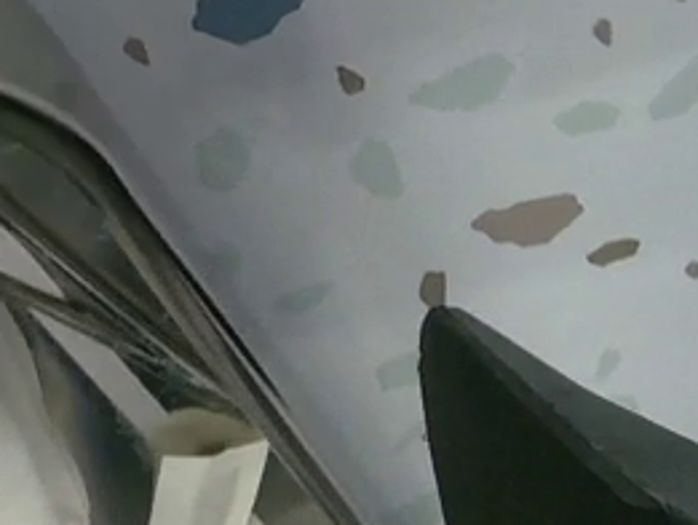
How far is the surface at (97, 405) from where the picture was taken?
19.8 cm
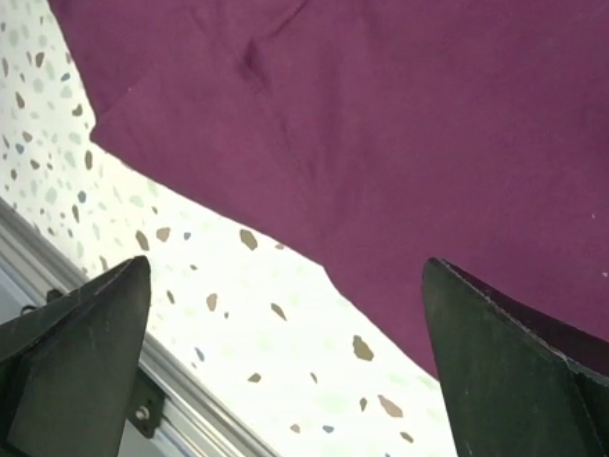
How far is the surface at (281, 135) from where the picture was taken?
30.5 cm
